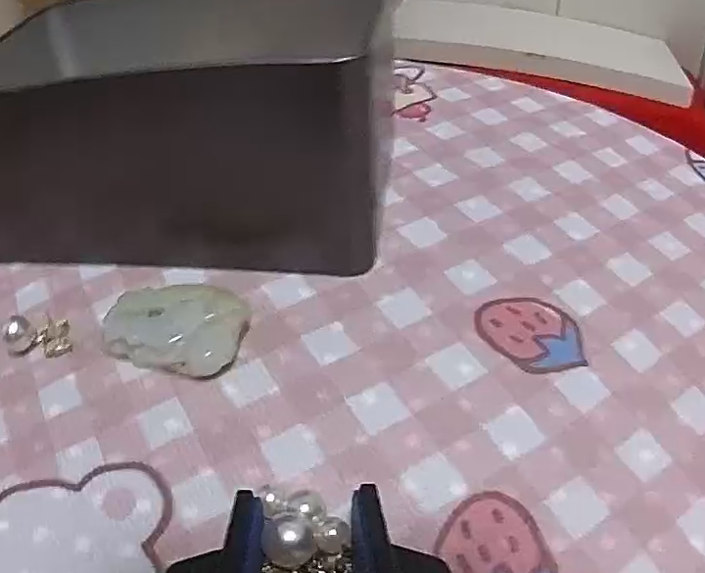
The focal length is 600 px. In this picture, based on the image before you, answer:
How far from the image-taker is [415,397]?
0.487 ft

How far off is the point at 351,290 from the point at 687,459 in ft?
0.344

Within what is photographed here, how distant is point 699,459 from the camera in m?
0.131

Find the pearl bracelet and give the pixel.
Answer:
[304,549]

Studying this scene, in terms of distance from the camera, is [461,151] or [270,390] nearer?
[270,390]

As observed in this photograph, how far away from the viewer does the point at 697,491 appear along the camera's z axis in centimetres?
12.5

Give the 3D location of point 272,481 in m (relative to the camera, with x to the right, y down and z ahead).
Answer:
(-0.018, 0.044, 0.132)

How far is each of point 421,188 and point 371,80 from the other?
0.239 ft

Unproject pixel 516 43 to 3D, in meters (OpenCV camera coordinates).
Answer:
(0.335, -0.498, 1.132)

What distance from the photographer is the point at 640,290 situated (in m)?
0.175

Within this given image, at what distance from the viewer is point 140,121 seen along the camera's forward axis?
5.89 inches

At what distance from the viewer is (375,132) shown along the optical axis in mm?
158

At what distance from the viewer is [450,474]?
13.2cm

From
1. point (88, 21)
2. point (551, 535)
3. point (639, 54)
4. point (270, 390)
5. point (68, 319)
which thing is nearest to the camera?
point (551, 535)

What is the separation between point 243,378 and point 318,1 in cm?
14.4

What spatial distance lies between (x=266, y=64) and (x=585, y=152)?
0.149 m

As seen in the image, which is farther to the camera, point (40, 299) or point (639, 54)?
point (639, 54)

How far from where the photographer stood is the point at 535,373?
0.501 ft
